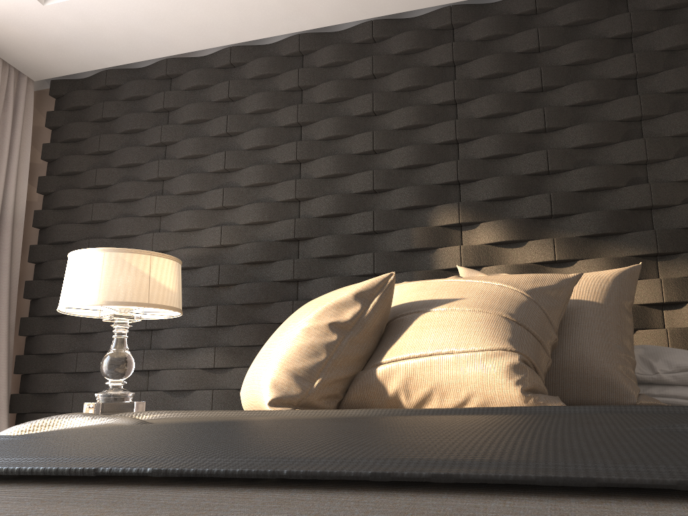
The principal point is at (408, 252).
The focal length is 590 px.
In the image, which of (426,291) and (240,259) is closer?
(426,291)

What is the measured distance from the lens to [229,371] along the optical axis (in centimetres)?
280

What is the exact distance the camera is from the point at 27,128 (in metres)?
3.43

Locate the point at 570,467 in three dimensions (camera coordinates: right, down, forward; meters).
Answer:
(0.15, 0.20, 0.55)

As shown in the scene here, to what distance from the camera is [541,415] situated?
1.04 meters

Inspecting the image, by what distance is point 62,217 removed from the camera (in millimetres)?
3276

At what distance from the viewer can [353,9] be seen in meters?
2.90

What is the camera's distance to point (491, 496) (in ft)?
1.78

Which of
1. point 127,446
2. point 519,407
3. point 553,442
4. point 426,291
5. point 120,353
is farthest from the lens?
point 120,353

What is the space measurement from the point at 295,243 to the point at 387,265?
1.63ft

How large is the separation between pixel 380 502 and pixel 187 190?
2.79 meters

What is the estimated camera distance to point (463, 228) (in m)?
2.65

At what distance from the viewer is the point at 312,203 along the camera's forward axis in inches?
113

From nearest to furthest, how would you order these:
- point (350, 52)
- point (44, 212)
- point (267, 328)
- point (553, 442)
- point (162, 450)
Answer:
point (553, 442), point (162, 450), point (267, 328), point (350, 52), point (44, 212)

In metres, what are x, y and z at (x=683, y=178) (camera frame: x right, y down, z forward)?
(1.12, -0.30, 2.41)

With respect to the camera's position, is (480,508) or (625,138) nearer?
(480,508)

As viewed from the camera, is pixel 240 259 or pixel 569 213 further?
pixel 240 259

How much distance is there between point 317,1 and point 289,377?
2041 mm

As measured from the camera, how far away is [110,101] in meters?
3.32

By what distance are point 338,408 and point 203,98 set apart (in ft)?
7.43

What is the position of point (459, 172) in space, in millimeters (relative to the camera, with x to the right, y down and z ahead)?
(230, -360, 2667)

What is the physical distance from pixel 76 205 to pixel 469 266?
2212 millimetres

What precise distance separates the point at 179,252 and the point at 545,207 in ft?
5.92
